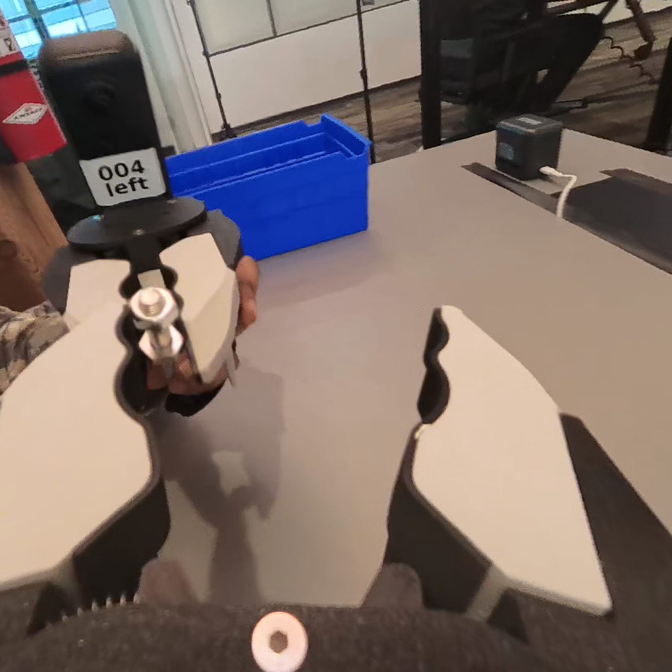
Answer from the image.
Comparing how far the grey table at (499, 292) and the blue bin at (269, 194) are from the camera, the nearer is the grey table.
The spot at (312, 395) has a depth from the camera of 344 mm.
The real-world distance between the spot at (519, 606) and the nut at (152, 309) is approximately 125 mm.
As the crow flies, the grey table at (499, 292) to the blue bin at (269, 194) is 256 mm.
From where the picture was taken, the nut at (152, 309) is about 142 mm away.
